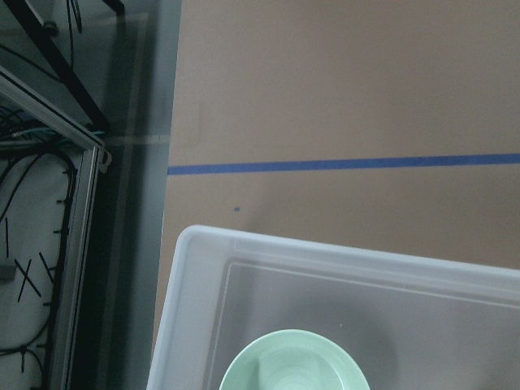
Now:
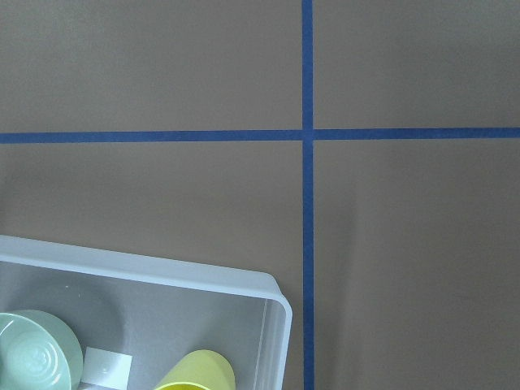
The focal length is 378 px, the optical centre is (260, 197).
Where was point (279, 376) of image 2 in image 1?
out of view
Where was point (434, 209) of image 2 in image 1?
out of view
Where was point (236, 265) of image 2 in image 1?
out of view
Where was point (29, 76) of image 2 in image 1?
[301, 97]
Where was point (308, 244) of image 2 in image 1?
out of view
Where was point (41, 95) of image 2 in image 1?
[312, 112]
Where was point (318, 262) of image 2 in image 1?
out of view
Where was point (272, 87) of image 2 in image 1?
out of view
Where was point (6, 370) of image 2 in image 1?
out of view
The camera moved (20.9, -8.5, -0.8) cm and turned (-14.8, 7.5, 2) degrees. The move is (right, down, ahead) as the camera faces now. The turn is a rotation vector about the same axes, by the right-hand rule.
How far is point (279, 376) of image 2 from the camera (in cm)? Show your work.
Same point in image 1: out of view, so can't triangulate
Depth by eye ~ 25.6 cm
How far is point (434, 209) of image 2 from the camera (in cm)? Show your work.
Same point in image 1: out of view, so can't triangulate
Depth by eye ~ 35.0 cm
